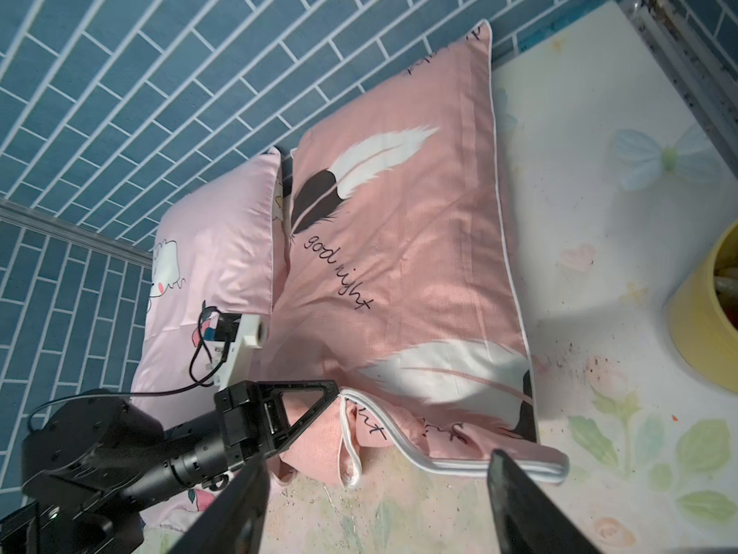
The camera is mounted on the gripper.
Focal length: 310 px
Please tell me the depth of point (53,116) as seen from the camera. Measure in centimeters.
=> Approximately 52.7 cm.
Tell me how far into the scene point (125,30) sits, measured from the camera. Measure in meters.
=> Approximately 0.431 m.
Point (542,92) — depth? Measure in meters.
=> Approximately 0.467 m.
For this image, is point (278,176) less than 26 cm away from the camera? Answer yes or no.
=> No.
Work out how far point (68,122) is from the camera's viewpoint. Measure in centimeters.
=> Approximately 53.8 cm.
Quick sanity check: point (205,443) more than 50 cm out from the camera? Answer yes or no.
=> No.
